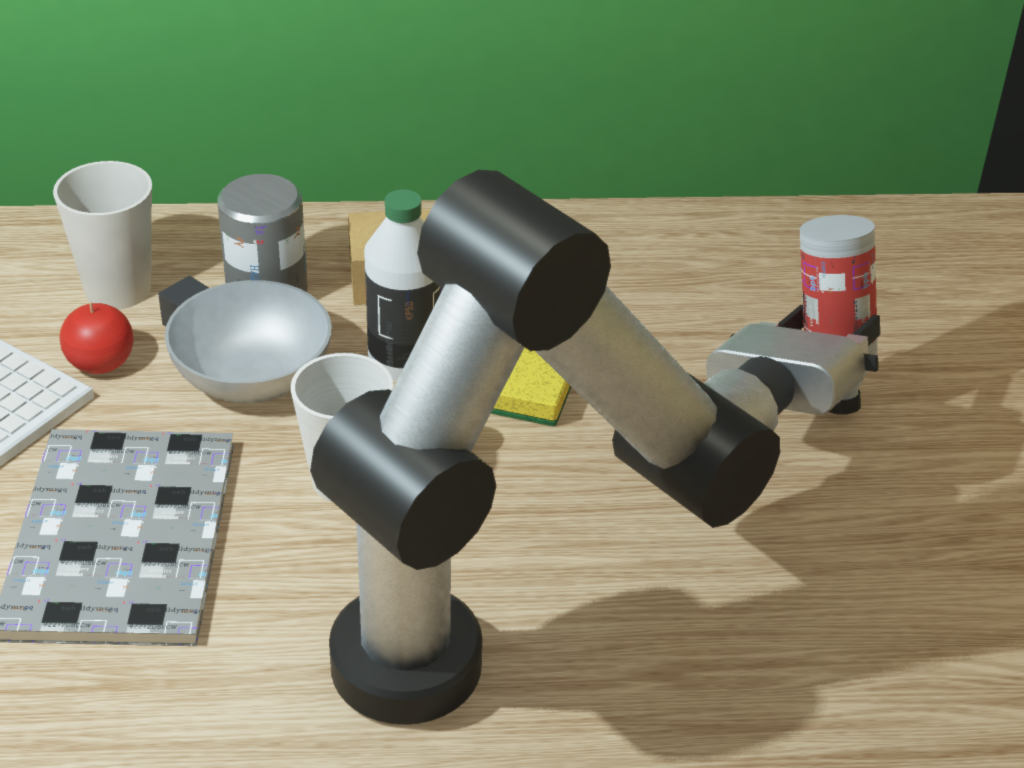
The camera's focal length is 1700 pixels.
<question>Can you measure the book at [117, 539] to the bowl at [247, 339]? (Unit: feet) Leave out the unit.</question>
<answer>0.9</answer>
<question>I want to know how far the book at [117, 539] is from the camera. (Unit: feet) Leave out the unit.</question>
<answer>4.3</answer>
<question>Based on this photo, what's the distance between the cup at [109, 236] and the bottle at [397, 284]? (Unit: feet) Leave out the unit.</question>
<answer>0.9</answer>
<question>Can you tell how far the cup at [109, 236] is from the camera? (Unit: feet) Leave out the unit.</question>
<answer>4.9</answer>
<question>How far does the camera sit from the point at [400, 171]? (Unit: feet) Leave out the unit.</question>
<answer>6.2</answer>
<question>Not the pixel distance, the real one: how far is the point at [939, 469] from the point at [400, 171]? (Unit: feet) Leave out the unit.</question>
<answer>2.5</answer>
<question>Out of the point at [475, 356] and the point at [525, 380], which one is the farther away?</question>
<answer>point at [525, 380]</answer>
